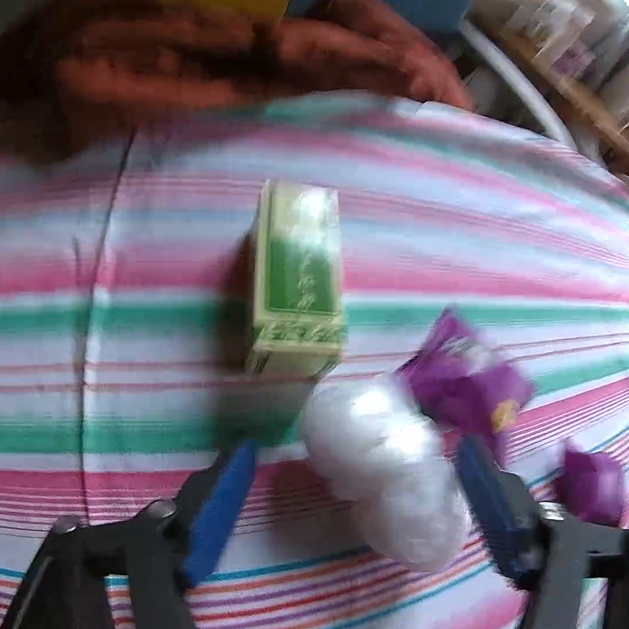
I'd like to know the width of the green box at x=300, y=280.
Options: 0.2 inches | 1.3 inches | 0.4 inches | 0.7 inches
1.3 inches
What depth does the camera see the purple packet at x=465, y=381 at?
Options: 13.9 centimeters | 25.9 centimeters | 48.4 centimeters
13.9 centimeters
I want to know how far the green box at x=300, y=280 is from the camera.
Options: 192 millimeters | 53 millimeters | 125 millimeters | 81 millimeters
125 millimeters
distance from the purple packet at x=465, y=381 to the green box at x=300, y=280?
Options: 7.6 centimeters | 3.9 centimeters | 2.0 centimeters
7.6 centimeters
